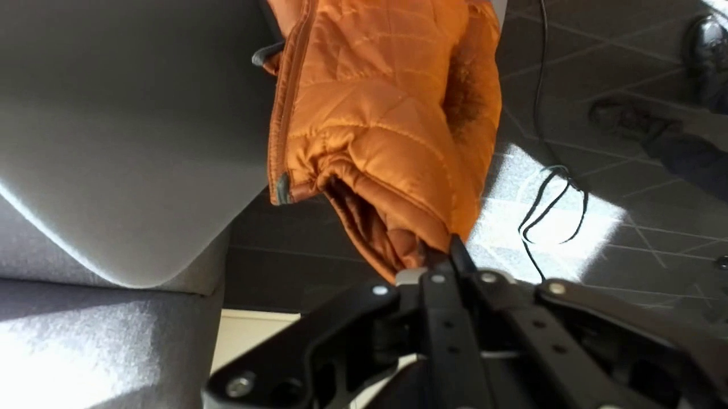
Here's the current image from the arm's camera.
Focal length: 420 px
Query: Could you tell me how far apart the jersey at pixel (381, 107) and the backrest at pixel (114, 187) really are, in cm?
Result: I get 48.3 cm.
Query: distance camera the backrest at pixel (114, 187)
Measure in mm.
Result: That's 524 mm.
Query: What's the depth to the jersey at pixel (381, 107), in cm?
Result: I'd say 16.4 cm.
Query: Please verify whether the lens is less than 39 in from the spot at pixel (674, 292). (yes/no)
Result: no
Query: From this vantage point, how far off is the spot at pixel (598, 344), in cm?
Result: It's roughly 11.2 cm from the lens.
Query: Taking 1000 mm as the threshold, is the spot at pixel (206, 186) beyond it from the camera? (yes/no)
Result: no
